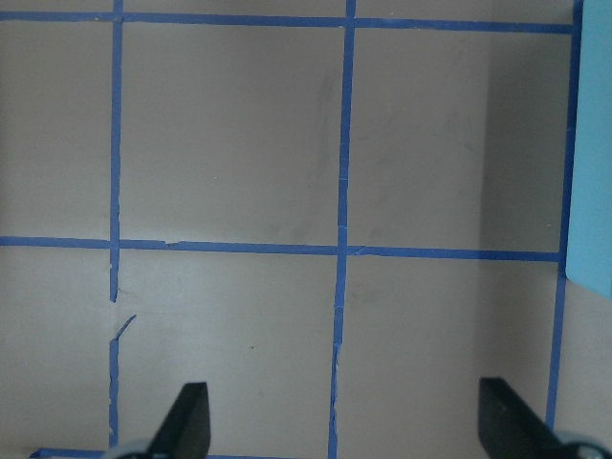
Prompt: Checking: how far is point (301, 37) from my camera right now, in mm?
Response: 461 millimeters

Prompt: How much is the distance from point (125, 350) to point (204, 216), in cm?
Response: 17 centimeters

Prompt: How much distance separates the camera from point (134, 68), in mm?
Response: 465 millimeters

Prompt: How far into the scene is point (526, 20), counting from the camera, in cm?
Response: 46 centimeters

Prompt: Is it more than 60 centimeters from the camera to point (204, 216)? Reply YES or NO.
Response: NO

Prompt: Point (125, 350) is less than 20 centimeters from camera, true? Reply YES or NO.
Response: NO

